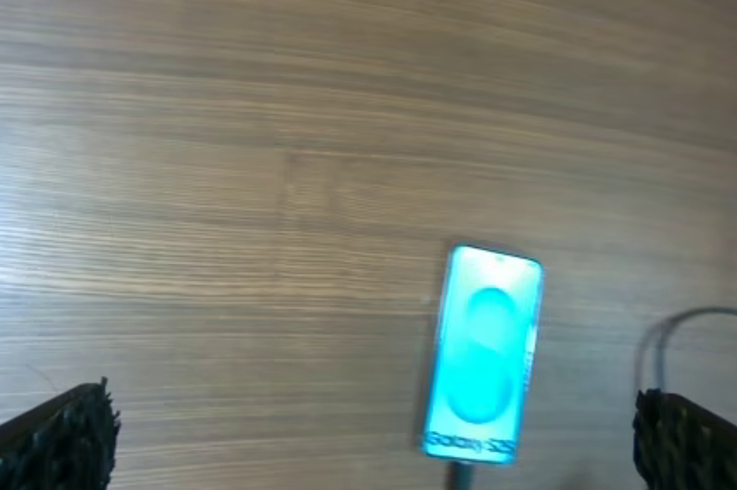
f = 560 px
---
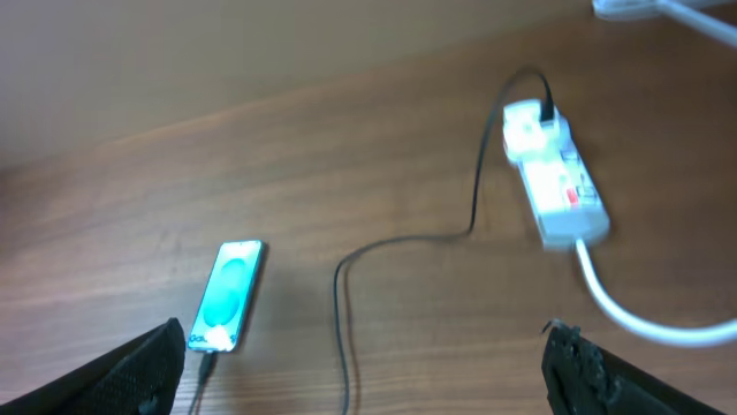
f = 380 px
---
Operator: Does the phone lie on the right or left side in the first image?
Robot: right
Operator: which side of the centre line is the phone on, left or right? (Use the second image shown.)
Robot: left
